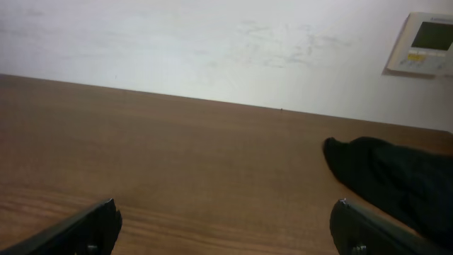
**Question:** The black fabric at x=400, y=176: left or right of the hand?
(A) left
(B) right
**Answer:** (B) right

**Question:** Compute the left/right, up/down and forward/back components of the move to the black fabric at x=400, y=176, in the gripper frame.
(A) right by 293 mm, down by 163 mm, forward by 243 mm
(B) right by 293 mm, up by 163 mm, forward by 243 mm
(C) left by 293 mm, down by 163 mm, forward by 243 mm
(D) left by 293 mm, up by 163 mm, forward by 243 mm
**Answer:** (A) right by 293 mm, down by 163 mm, forward by 243 mm

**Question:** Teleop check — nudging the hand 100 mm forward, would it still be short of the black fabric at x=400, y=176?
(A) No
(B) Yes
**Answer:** (B) Yes

